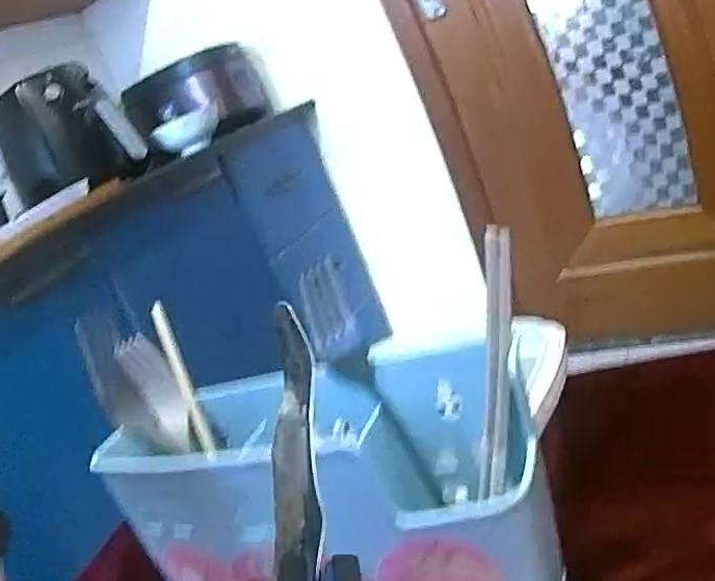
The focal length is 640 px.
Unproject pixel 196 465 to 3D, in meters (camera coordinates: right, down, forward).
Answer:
(-0.061, 0.066, 0.232)

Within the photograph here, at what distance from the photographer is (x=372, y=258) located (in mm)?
1671

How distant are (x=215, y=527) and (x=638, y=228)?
135.6 centimetres

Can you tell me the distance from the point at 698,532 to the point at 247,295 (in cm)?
101.9

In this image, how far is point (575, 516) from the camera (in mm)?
326

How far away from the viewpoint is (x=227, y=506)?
234mm

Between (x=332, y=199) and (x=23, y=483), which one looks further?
(x=332, y=199)

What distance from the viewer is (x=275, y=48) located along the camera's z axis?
1500 millimetres

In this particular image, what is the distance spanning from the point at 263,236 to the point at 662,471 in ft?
3.44

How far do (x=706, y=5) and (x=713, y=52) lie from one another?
4.04 inches

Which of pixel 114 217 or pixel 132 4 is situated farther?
pixel 132 4

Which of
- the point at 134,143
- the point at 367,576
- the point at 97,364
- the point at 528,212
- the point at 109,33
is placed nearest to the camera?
the point at 367,576

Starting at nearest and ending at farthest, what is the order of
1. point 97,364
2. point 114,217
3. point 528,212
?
point 97,364, point 114,217, point 528,212

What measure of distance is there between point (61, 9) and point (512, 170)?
123.7 cm

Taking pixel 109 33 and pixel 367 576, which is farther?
pixel 109 33

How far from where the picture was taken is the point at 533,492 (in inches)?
8.40

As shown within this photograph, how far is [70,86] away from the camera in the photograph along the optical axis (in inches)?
44.48

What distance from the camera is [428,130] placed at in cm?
147.4

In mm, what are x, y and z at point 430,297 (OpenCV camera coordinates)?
(191, 17, 1668)

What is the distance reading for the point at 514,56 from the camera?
1321 millimetres

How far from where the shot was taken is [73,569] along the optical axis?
2.437ft

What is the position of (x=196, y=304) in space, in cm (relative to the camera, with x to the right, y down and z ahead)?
(-27.6, 1.9, 108.3)

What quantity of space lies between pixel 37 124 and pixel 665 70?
126.5cm
